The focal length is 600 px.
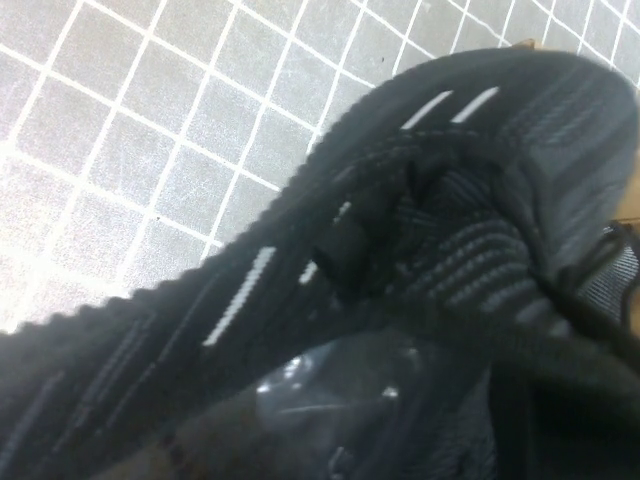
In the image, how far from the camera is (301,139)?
0.39 m

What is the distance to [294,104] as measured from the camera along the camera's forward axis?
0.39 m

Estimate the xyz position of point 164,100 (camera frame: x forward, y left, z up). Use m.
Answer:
(0.353, 0.086, 0.086)

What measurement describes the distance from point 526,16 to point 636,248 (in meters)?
0.23

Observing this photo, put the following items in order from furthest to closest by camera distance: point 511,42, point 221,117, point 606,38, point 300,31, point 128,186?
point 606,38
point 511,42
point 300,31
point 221,117
point 128,186

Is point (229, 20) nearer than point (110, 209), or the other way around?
point (110, 209)

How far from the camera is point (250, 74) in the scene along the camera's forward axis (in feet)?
1.25

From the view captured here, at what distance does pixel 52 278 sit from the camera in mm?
320

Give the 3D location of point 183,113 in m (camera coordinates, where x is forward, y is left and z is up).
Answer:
(0.358, 0.076, 0.079)

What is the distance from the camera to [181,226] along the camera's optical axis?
353 millimetres

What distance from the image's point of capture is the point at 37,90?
322 millimetres

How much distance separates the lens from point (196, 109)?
362mm

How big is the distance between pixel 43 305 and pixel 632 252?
1.148ft

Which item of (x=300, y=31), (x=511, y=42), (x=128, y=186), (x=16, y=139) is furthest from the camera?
(x=511, y=42)

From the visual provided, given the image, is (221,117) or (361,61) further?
(361,61)

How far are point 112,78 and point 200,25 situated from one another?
65 millimetres

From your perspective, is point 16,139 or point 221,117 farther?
point 221,117

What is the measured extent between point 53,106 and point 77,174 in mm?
38

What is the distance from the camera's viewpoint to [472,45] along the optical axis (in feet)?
1.54

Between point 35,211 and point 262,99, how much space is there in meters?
0.15

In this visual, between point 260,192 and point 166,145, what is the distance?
0.06 metres

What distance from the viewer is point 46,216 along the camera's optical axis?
32.1 cm

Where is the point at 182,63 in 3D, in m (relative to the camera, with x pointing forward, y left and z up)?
(0.360, 0.077, 0.109)
